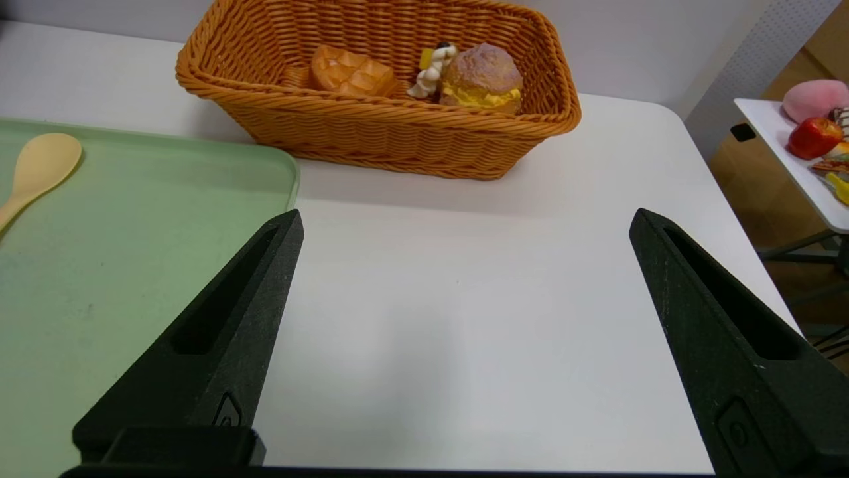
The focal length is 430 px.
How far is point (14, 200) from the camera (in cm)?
30.8
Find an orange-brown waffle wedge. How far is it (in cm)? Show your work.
Location: (346, 72)
Edge pixels: (311, 65), (396, 80)
Apparent span = √((396 − 311)² + (80 − 65)²) = 86 px
Actual span ≈ 7.7 cm
Depth = focal length × actual span ÷ apparent span = 430 × 7.7 ÷ 86 = 38.5 cm
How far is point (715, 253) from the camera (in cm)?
37.7
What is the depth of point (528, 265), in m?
0.340
